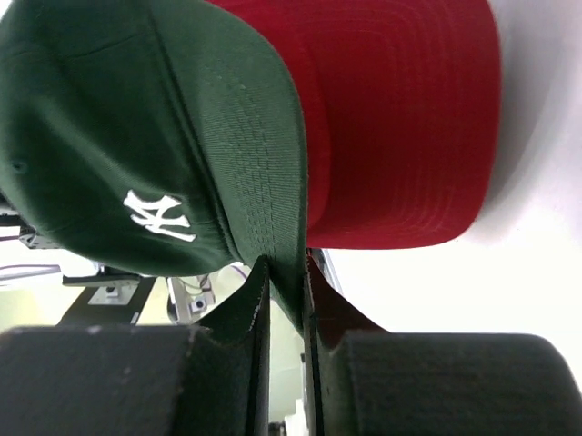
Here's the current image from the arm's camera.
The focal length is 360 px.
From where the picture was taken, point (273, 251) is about 13.9 centimeters away.
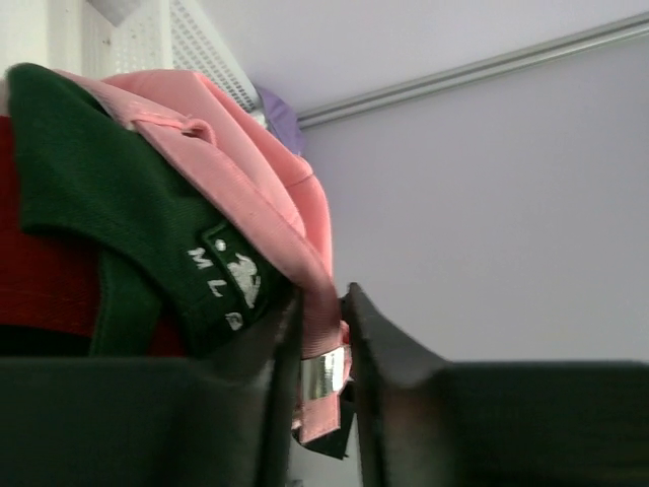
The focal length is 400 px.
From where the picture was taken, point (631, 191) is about 71.4 centimeters away.
